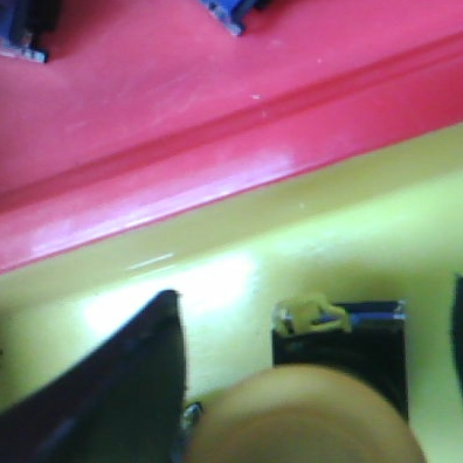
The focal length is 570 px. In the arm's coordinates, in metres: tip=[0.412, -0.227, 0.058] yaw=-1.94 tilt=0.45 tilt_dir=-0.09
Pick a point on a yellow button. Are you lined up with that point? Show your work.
Yellow button: pixel (306, 419)
Where the gripper would land: (327, 329)
Gap right in the image ≈ 0.000 m
Gap up in the image ≈ -0.006 m
Image right, in the arm's axes = (cos(yaw), sin(yaw)) = (cos(-1.94), sin(-1.94)) = (-0.361, -0.933)
Image up, in the arm's axes = (-sin(yaw), cos(yaw)) = (0.933, -0.361)
Move = gap right × image right + gap up × image up = 0.000 × (-0.361, -0.933) + (-0.006) × (0.933, -0.361) = (-0.006, 0.002) m
Goal = tip + move = (0.412, -0.227) + (-0.006, 0.002) = (0.406, -0.225) m
Length of the move = √((-0.006)² + 0.002²) = 0.006 m
Lined up (within 0.02 m)? 0.006 < 0.02, so yes
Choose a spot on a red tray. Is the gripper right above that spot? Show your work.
Red tray: pixel (165, 85)
Where the gripper would land: (327, 329)
Gap right in the image ≈ -0.049 m
Gap up in the image ≈ 0.060 m
Image right, in the arm's axes = (cos(yaw), sin(yaw)) = (cos(-1.94), sin(-1.94)) = (-0.361, -0.933)
Image up, in the arm's axes = (-sin(yaw), cos(yaw)) = (0.933, -0.361)
Move = gap right × image right + gap up × image up = -0.049 × (-0.361, -0.933) + 0.060 × (0.933, -0.361) = (0.074, 0.024) m
Goal = tip + move = (0.412, -0.227) + (0.074, 0.024) = (0.486, -0.203) m
Length of the move = √(0.074² + 0.024²) = 0.078 m
Lined up (within 0.02 m)? 0.078 ≥ 0.02, so no
